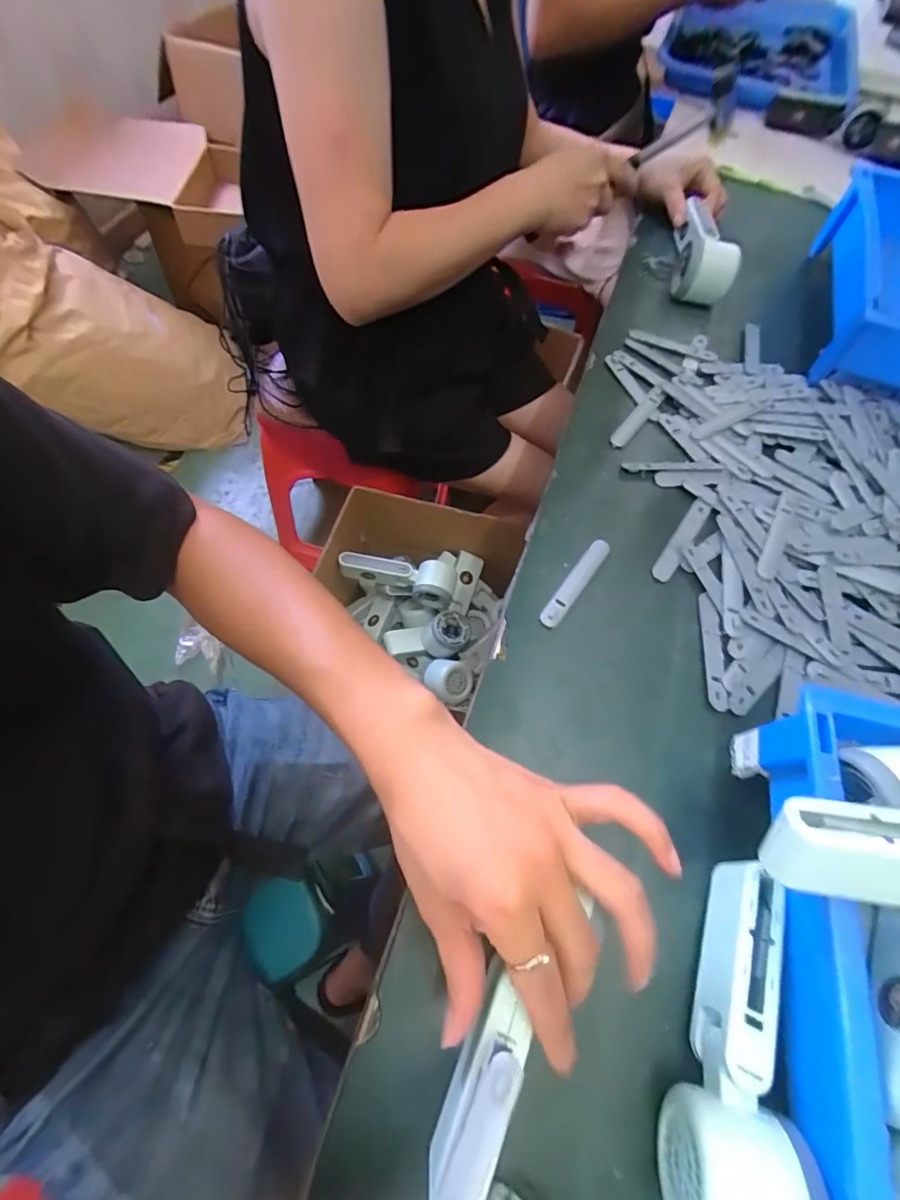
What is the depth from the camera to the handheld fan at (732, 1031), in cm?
26.1
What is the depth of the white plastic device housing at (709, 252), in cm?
57.7
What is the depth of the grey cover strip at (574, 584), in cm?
40.1
